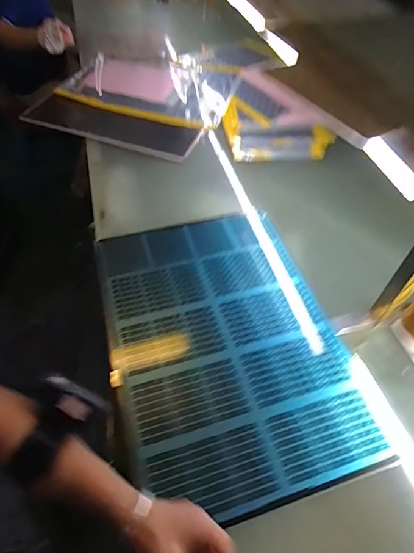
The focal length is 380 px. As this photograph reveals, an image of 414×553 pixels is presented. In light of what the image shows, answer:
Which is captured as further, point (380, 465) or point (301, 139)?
point (301, 139)

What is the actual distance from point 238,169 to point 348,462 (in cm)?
77.7

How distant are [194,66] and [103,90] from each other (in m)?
0.369

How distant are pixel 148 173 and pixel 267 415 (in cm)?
74.2

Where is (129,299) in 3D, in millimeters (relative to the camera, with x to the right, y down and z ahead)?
(-149, 43, 722)

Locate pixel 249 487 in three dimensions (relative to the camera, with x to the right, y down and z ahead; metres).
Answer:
(0.060, 0.295, 0.537)

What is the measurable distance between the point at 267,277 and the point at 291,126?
1.955 feet

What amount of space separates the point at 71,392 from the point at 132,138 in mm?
982

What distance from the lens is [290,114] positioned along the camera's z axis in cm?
115.8

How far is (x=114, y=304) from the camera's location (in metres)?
0.710

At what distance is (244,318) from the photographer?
705mm

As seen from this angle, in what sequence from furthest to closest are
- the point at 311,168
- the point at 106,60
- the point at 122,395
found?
the point at 106,60 > the point at 311,168 > the point at 122,395

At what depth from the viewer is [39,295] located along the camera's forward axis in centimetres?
124.8

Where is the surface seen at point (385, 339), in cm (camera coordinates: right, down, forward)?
(33.1, 11.6, 70.2)

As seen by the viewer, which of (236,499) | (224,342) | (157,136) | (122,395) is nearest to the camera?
(236,499)

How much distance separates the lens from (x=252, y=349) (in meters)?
0.665

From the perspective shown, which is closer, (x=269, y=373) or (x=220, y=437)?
(x=220, y=437)

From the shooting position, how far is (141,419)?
1.930 feet

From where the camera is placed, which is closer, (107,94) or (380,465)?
(380,465)

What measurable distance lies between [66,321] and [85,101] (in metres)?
0.735

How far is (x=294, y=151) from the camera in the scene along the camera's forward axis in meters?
1.062

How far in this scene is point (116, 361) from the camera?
64.5 cm

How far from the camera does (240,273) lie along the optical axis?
77.2 cm
